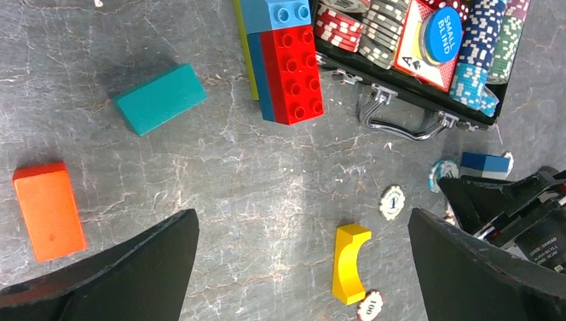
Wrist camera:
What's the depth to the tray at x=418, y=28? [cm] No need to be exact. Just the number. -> 34
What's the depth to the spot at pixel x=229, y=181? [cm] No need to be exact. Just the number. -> 30
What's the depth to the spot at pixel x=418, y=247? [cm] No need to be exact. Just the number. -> 13
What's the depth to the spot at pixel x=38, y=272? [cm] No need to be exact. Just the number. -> 24
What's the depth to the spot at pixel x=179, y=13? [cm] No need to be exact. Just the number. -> 25
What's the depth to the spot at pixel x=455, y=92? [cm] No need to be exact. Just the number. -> 38
